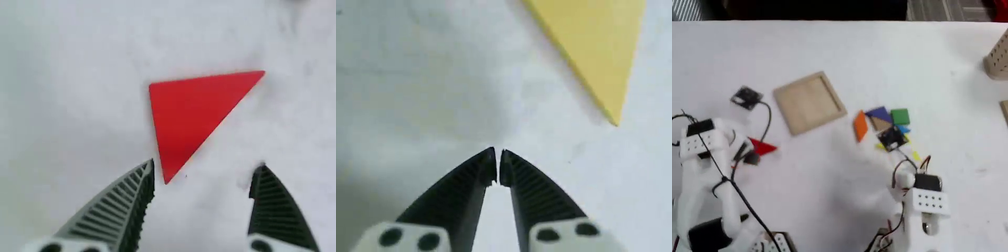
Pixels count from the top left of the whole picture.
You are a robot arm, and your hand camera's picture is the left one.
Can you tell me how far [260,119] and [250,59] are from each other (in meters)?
0.038

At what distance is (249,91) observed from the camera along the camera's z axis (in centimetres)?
14.4

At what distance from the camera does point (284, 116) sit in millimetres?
148

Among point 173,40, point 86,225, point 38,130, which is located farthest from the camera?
point 38,130

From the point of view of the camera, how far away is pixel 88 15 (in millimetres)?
141

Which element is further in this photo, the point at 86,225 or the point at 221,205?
the point at 221,205

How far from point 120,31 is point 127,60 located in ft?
0.056

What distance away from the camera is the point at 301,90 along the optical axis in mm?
142

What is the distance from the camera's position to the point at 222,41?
13.8 centimetres

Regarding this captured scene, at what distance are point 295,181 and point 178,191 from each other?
0.080 metres

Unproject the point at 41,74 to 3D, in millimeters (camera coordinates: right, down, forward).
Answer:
(-83, -34, 156)

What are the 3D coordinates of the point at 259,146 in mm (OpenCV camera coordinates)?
(60, 13, 155)

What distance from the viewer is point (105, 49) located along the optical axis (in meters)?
0.146

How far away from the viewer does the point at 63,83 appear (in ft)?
0.512

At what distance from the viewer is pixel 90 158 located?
173 mm

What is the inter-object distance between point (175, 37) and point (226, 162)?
0.287 feet

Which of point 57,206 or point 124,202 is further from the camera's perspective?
point 57,206
